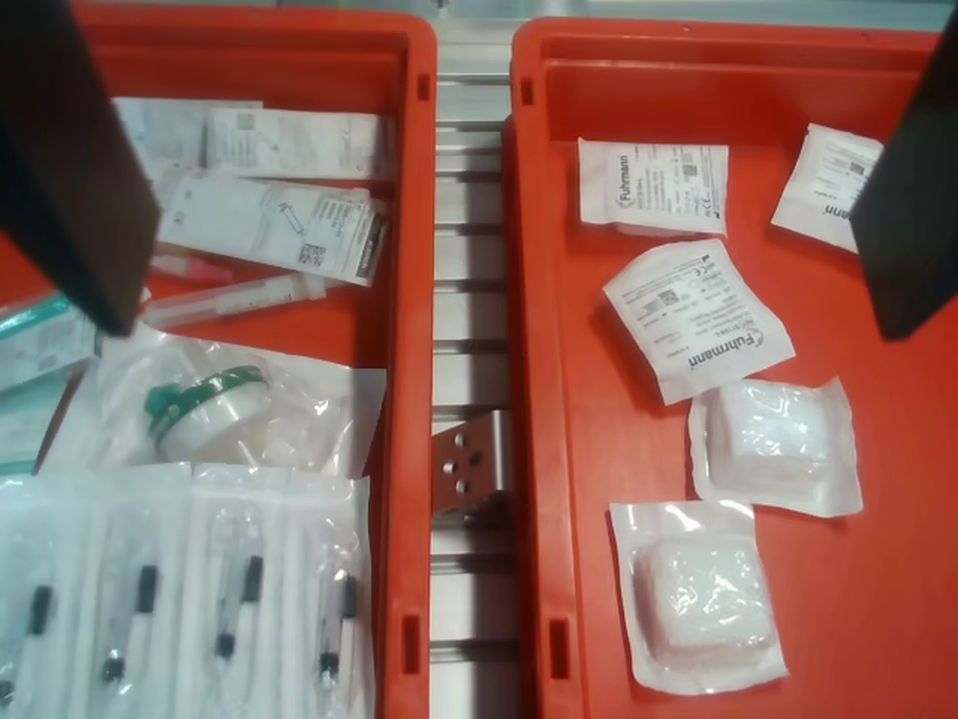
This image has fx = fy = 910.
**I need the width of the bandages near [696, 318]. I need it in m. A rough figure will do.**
0.07 meters

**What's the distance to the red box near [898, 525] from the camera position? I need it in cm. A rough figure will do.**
45 centimeters

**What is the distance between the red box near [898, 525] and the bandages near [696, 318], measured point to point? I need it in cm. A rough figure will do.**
14 centimeters

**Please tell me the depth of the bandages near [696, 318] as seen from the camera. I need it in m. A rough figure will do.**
0.47 meters

